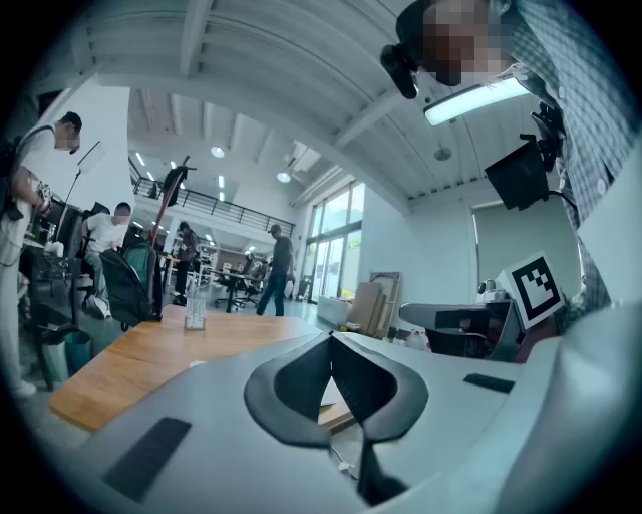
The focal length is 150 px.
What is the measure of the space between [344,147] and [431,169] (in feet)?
4.568

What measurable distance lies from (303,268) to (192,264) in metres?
3.604

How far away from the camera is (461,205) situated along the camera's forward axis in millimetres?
1988

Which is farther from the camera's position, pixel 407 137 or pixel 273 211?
pixel 273 211

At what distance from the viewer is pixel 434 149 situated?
150.2 centimetres

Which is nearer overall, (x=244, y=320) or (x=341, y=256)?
(x=244, y=320)

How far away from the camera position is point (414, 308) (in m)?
0.171

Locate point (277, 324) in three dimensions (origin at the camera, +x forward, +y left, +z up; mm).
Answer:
(969, 333, -469)

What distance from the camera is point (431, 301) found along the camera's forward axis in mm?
2115

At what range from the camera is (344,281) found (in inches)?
161.98

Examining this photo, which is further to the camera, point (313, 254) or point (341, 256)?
point (313, 254)

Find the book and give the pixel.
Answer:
(331,399)

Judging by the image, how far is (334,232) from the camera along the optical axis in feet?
15.778

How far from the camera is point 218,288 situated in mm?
4066

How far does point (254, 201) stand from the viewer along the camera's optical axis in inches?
216.41

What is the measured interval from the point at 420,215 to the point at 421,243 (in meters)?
0.568

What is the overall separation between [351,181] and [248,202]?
12.965 ft

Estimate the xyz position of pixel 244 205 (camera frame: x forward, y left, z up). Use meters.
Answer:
(5.313, 3.159, 1.996)
